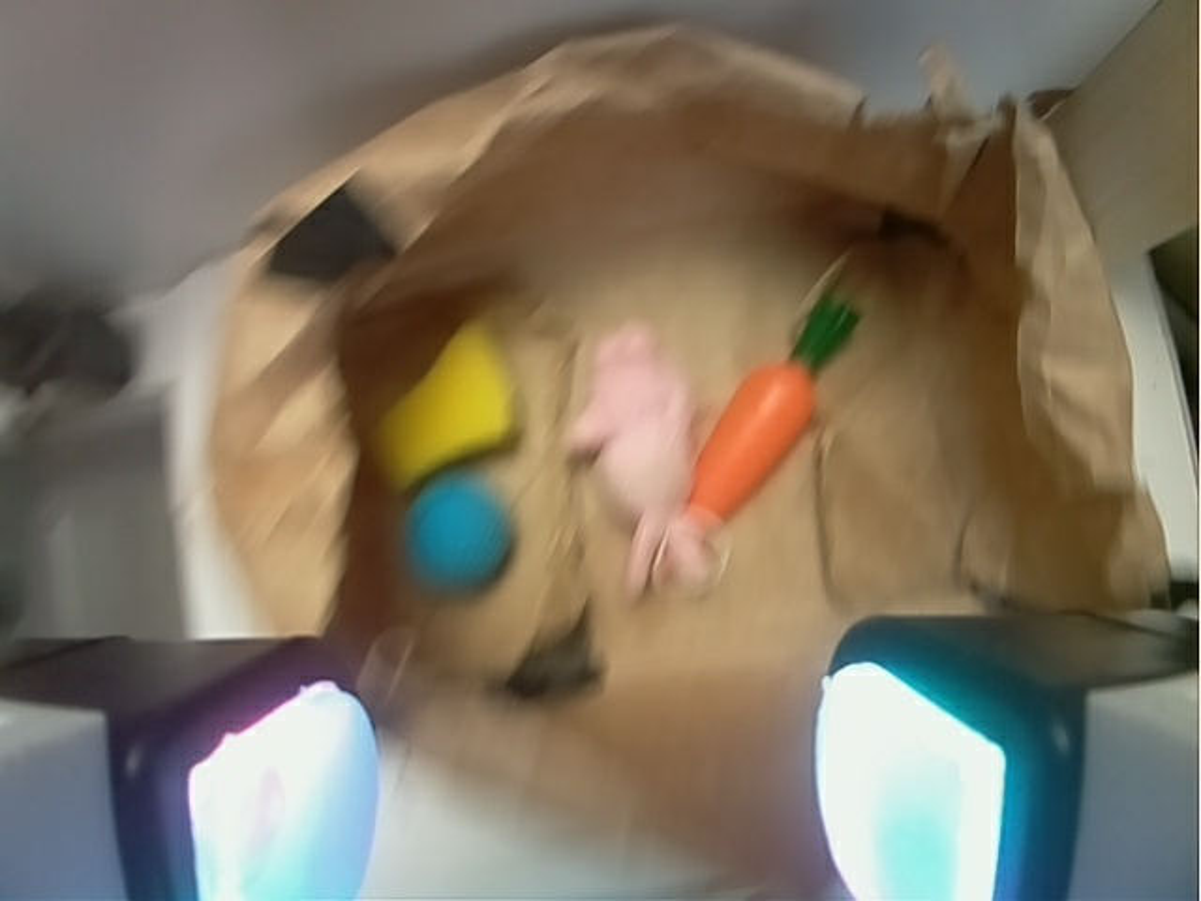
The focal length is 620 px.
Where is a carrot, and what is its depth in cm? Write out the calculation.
Position in the image: (770, 412)
Endpoints: (704, 509), (841, 303)
Size in the image = √((841 − 704)² + (509 − 303)²) = 247 px
True size ≈ 9.6 cm
Distance = focal length × true size ÷ size in the image = 620 × 9.6 ÷ 247 = 24.1 cm
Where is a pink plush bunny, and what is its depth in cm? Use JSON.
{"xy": [635, 421], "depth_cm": 22.6}
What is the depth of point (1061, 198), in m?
0.145
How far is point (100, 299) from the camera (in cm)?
27.4
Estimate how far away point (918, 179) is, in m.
0.181
